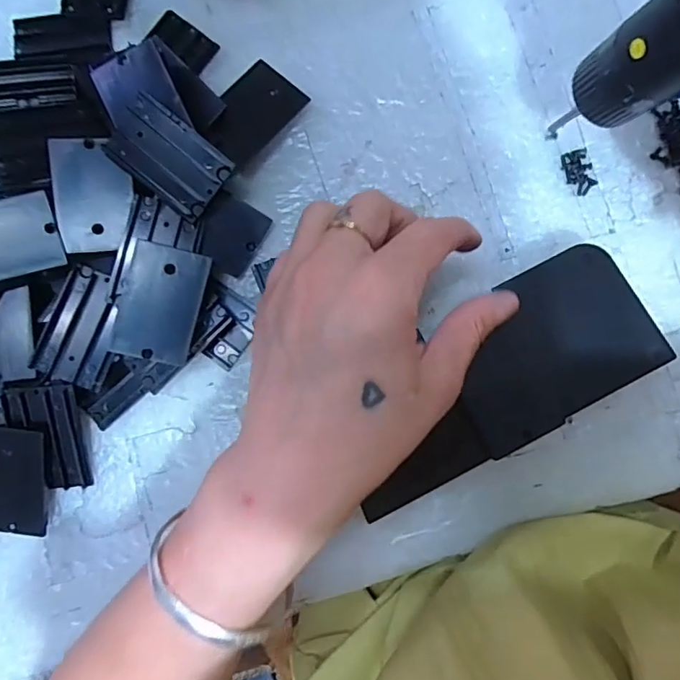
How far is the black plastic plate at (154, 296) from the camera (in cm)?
25.4
